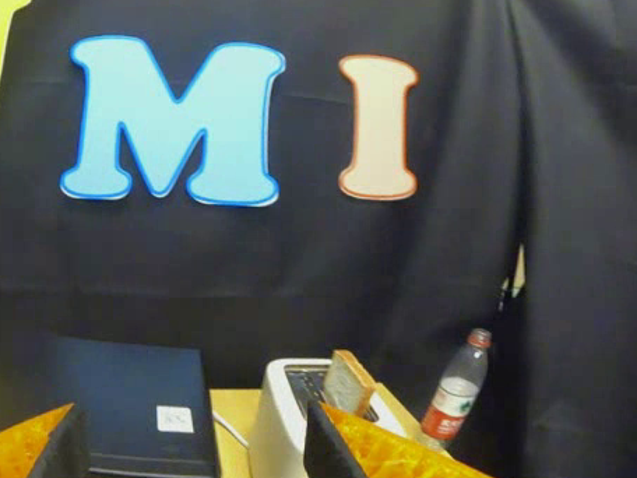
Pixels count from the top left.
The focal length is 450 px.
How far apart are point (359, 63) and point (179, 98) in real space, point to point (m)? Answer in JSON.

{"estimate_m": 0.344}

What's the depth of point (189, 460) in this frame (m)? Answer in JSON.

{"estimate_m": 0.282}

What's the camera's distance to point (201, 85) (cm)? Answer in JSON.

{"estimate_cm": 66.3}

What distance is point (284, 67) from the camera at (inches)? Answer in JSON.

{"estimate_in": 28.3}

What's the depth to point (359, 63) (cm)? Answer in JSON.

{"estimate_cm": 77.5}

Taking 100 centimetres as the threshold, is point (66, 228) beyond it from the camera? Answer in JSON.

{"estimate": false}

